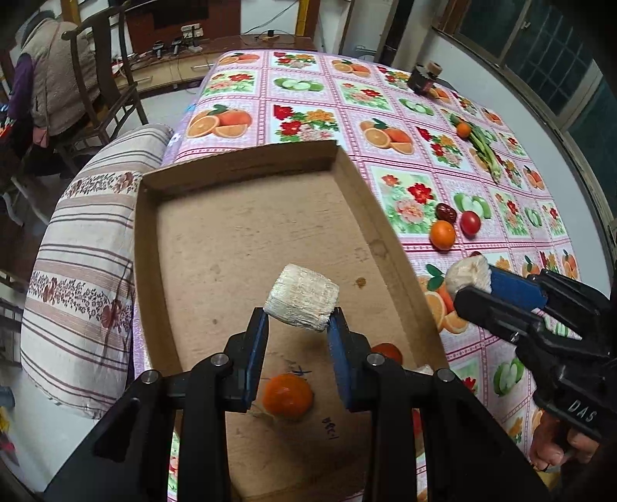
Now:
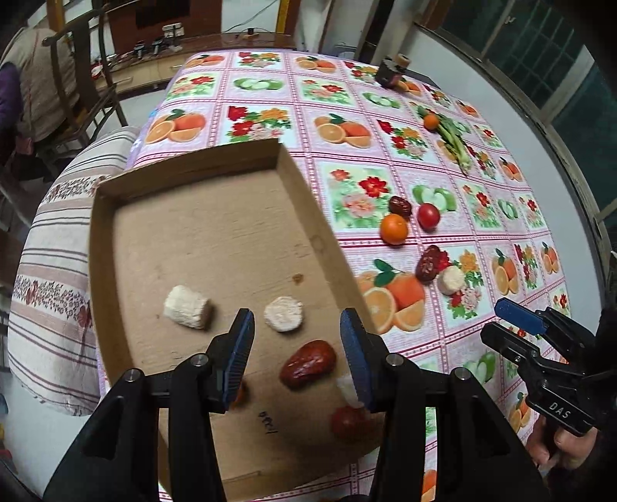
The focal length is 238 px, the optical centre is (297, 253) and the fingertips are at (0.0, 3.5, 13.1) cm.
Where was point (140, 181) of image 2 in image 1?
[188, 176]
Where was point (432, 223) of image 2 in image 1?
[474, 230]
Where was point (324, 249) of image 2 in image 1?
[386, 253]
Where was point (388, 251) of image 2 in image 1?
[437, 256]
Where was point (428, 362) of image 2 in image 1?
[470, 363]
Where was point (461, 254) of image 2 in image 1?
[497, 260]
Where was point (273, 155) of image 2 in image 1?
[330, 157]
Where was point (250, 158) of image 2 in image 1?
[306, 159]
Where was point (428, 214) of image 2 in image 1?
[471, 221]
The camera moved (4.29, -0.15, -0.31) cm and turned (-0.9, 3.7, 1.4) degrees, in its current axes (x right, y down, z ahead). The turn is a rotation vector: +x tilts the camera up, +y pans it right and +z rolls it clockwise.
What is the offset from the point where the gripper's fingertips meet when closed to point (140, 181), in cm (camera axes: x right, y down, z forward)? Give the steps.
In image 1: (188, 176)
Lens distortion: too large to triangulate
Estimated depth ≈ 19.7 cm
Right of the camera ≈ -15.9 cm
Down from the camera ≈ -7.3 cm
From the fingertips = (right, down, depth) - fingertips = (-15.9, -7.3, 19.7) - (0.0, 3.5, 13.1) = (-15.9, -10.8, 6.6) cm
Is that point where the fingertips would close? no
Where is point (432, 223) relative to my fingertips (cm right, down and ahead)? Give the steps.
In image 1: (474, 230)
Lens distortion: too large to triangulate
Estimated depth ≈ 25.6 cm
Right of the camera ≈ 16.6 cm
Down from the camera ≈ -3.7 cm
From the fingertips = (right, down, depth) - fingertips = (16.6, -3.7, 25.6) - (0.0, 3.5, 13.1) = (16.6, -7.2, 12.5) cm
Is that point where the fingertips would close? no
